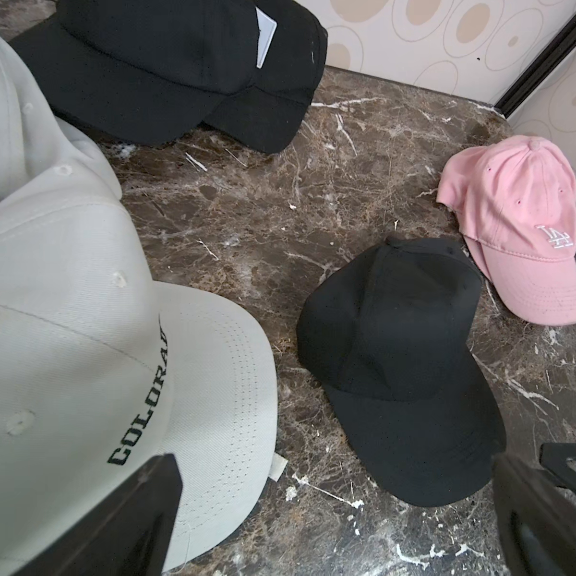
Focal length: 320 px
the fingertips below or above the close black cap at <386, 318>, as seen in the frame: below
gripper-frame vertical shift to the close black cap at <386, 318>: down by 4.3 cm
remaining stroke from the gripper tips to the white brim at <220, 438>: 9.4 cm
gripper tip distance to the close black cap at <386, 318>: 15.8 cm
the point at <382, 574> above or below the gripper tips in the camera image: below
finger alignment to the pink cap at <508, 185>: right by 22.6 cm, up by 1.0 cm
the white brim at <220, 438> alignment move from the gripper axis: left by 7.9 cm, down by 10.2 cm
